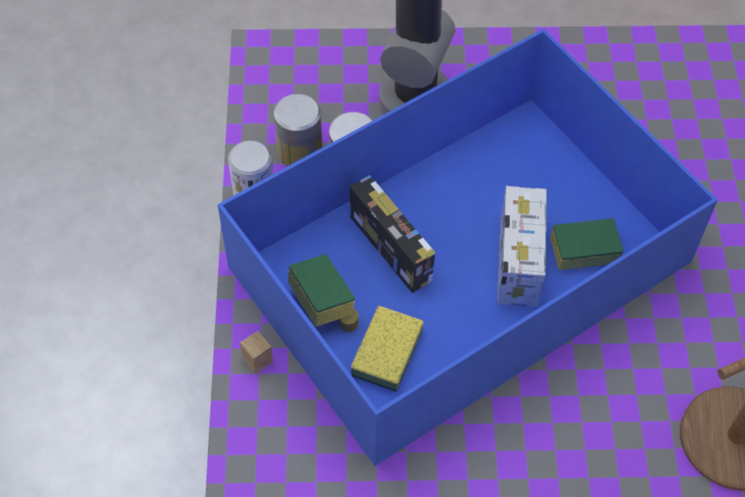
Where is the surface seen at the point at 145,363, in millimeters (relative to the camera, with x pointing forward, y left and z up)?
(2617, 479, -241)

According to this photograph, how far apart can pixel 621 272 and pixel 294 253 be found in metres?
0.50

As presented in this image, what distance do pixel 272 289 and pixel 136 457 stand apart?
0.90m

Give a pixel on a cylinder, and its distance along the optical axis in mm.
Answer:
(349,322), 1837 mm

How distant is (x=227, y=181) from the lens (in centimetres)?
201.0

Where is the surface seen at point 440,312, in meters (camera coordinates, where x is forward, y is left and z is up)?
(1.877, -0.103, -0.097)

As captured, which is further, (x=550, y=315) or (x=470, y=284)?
(x=470, y=284)

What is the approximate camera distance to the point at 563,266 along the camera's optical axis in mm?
1909

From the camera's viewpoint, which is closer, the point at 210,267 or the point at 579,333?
the point at 579,333

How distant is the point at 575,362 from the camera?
183.7 centimetres

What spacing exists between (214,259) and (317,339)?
1.12 m

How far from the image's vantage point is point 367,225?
191.8cm

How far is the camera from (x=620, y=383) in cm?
181.9

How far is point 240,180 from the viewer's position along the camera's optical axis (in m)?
1.89

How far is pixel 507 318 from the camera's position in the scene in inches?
73.75

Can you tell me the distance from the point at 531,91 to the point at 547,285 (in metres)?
0.37

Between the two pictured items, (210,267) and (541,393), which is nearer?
(541,393)

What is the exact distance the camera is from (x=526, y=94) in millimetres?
2078
